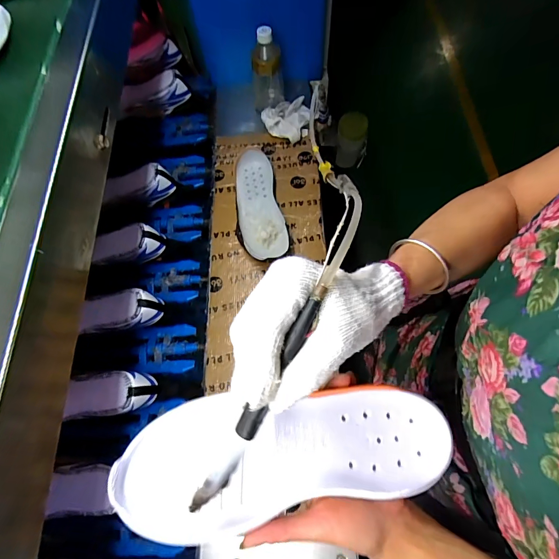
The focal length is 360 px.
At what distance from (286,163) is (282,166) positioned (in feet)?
0.038

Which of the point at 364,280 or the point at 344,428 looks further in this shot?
the point at 344,428

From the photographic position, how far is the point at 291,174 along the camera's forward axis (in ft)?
2.543

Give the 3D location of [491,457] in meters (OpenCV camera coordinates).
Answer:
(0.151, 0.126, 0.253)

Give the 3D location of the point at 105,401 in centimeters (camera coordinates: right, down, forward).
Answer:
(-28.0, 19.5, 57.5)

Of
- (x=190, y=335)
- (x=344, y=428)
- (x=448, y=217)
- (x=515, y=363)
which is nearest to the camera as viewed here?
(x=515, y=363)

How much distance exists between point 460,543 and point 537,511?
0.367ft

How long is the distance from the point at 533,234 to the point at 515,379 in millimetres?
96

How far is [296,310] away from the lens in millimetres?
231

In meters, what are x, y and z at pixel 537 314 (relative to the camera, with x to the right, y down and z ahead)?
(0.153, 0.021, 0.210)

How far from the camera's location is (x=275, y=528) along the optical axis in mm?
261

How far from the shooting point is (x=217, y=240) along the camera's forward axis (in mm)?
724

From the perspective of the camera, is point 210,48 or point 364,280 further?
point 210,48

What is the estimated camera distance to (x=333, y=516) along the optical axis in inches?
10.59

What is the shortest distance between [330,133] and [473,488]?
77.1 cm

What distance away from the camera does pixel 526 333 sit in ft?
0.709

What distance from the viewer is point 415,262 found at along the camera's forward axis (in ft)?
0.991

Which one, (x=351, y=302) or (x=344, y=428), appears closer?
(x=351, y=302)

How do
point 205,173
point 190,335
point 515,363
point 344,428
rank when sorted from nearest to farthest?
1. point 515,363
2. point 344,428
3. point 190,335
4. point 205,173

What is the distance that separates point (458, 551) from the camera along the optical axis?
0.926 ft

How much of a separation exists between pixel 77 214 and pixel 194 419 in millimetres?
597

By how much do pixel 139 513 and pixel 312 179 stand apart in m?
0.668

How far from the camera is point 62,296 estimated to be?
0.684 meters
